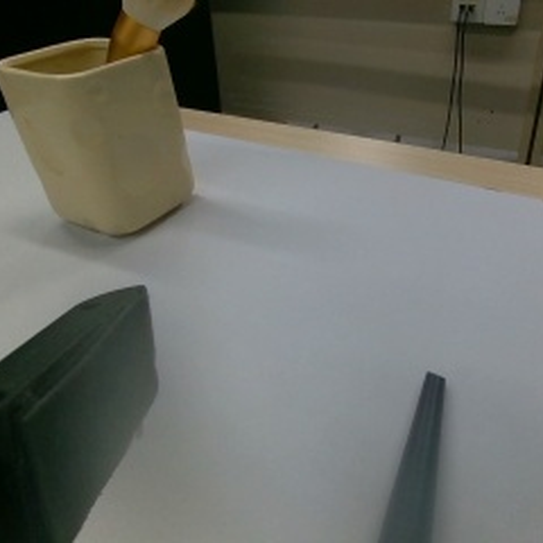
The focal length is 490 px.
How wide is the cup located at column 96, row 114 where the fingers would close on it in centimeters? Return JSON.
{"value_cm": 9.7}
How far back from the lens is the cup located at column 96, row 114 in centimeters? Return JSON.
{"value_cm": 28.1}
